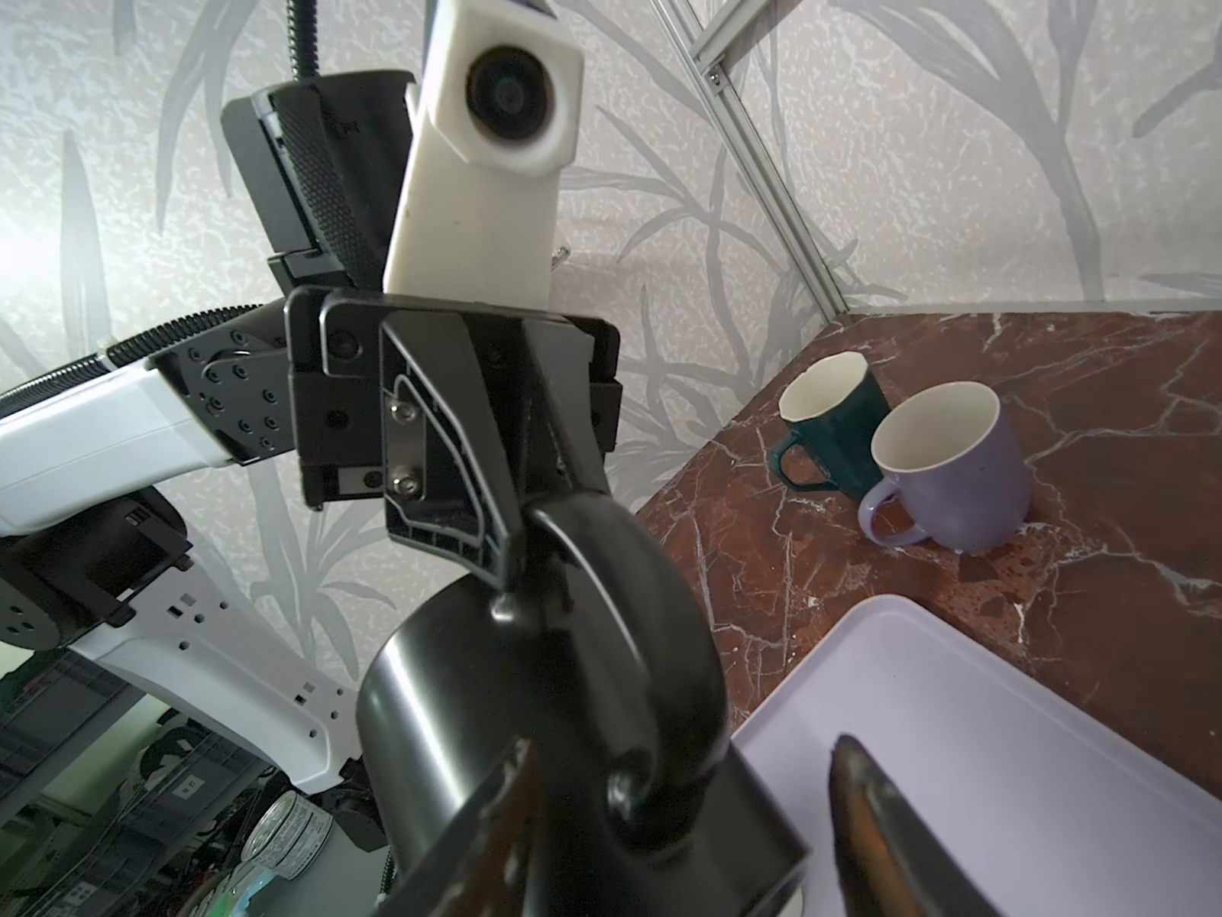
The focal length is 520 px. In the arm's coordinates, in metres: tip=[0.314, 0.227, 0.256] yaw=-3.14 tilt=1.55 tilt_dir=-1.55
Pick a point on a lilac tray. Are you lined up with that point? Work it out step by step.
Lilac tray: pixel (1074, 829)
Spot straight below the gripper: (720, 792)
Error right in the image ≈ 0.054 m
Error up in the image ≈ 0.079 m (as if seen from straight overhead; perspective puts the point's pixel below the landing spot)
Image right, in the arm's axes = (cos(yaw), sin(yaw)) = (cos(-3.14), sin(-3.14)) = (-1.000, -0.002)
Image up, in the arm's axes = (-sin(yaw), cos(yaw)) = (0.002, -1.000)
Move = error right × image right + error up × image up = 0.054 × (-1.000, -0.002) + 0.079 × (0.002, -1.000) = (-0.054, -0.079) m
New position = tip + move = (0.314, 0.227) + (-0.054, -0.079) = (0.260, 0.148) m
Length of the move = √((-0.054)² + (-0.079)²) = 0.096 m
Lined up (within 0.02 m)? 0.096 ≥ 0.02, so no
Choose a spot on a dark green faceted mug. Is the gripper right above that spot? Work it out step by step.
Dark green faceted mug: pixel (841, 415)
Spot straight below the gripper: (720, 792)
Error right in the image ≈ 0.060 m
Error up in the image ≈ 0.328 m
Image right, in the arm's axes = (cos(yaw), sin(yaw)) = (cos(-3.14), sin(-3.14)) = (-1.000, -0.002)
Image up, in the arm's axes = (-sin(yaw), cos(yaw)) = (0.002, -1.000)
Move = error right × image right + error up × image up = 0.060 × (-1.000, -0.002) + 0.328 × (0.002, -1.000) = (-0.059, -0.328) m
New position = tip + move = (0.314, 0.227) + (-0.059, -0.328) = (0.255, -0.101) m
Length of the move = √((-0.059)² + (-0.328)²) = 0.333 m
Lined up (within 0.02 m)? 0.333 ≥ 0.02, so no
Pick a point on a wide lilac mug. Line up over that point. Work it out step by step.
Wide lilac mug: pixel (942, 422)
Spot straight below the gripper: (720, 792)
Error right in the image ≈ 0.121 m
Error up in the image ≈ 0.308 m
Image right, in the arm's axes = (cos(yaw), sin(yaw)) = (cos(-3.14), sin(-3.14)) = (-1.000, -0.002)
Image up, in the arm's axes = (-sin(yaw), cos(yaw)) = (0.002, -1.000)
Move = error right × image right + error up × image up = 0.121 × (-1.000, -0.002) + 0.308 × (0.002, -1.000) = (-0.120, -0.308) m
New position = tip + move = (0.314, 0.227) + (-0.120, -0.308) = (0.194, -0.081) m
Length of the move = √((-0.120)² + (-0.308)²) = 0.331 m
Lined up before the move (within 0.02 m)? 0.331 ≥ 0.02, so no
